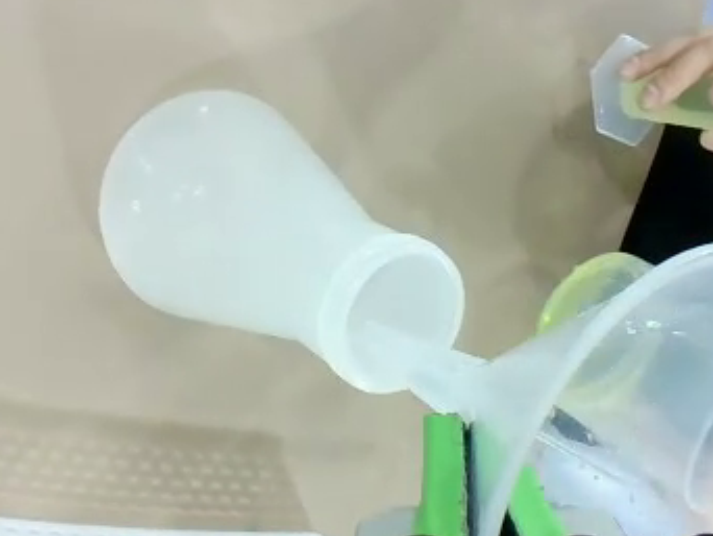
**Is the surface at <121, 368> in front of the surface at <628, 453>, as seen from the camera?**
no

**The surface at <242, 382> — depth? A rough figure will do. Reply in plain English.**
I'd say 387 millimeters.

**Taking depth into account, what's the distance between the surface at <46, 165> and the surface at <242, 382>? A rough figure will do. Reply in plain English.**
roughly 151 millimeters

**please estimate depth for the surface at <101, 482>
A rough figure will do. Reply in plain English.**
Around 356 millimeters.

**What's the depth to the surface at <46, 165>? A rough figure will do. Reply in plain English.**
Close to 308 millimeters.

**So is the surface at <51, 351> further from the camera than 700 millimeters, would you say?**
no

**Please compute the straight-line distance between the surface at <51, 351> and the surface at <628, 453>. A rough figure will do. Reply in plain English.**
Roughly 263 millimeters.

